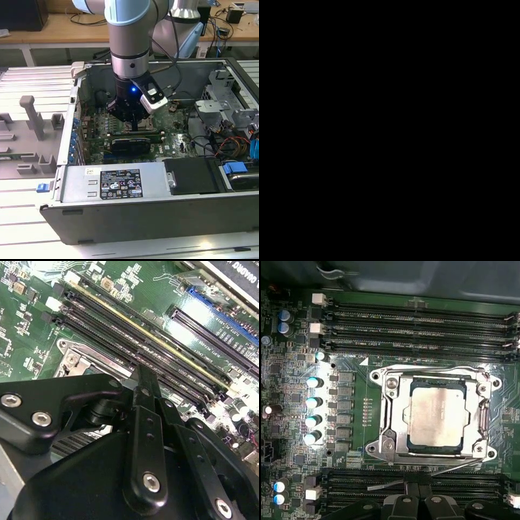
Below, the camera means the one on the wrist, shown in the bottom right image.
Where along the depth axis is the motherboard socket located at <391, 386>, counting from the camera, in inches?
Looks like 7.0 inches.
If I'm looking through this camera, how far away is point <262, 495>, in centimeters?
Around 18.3 centimeters.
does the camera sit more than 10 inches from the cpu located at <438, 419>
No
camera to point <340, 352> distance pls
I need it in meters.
It's roughly 0.181 meters from the lens.
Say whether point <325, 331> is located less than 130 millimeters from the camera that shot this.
No
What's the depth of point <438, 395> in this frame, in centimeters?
I'd estimate 17.6 centimeters.
